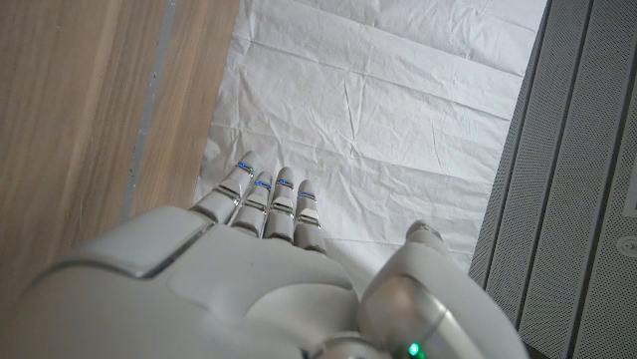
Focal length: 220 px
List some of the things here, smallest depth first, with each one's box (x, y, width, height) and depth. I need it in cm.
- brown wooden panel: [131, 0, 108, 213], 34.7 cm
- grey perforated metal panel: [486, 0, 103, 324], 121.8 cm
- grey perforated metal panel: [469, 1, 81, 287], 137.3 cm

